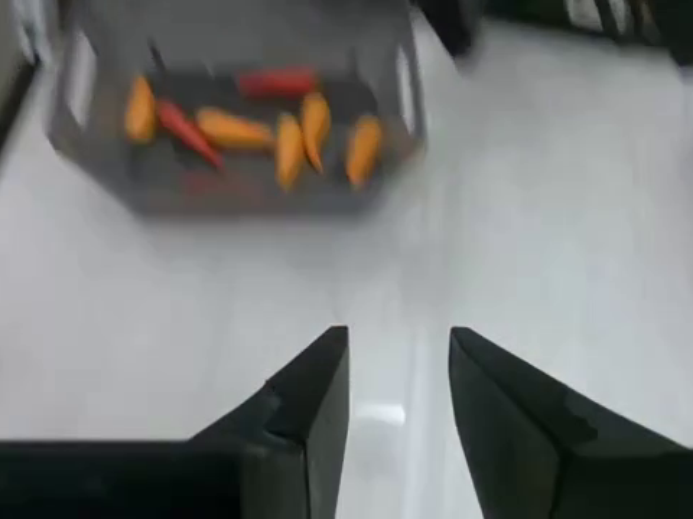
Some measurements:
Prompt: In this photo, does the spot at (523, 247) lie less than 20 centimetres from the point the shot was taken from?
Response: No.

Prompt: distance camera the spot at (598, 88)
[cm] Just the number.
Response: 38.1

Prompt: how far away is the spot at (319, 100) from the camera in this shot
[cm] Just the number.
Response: 33.8

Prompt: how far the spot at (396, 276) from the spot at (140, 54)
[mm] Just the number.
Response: 234

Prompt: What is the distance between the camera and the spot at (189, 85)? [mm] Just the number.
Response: 339

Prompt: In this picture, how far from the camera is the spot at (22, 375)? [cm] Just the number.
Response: 27.4

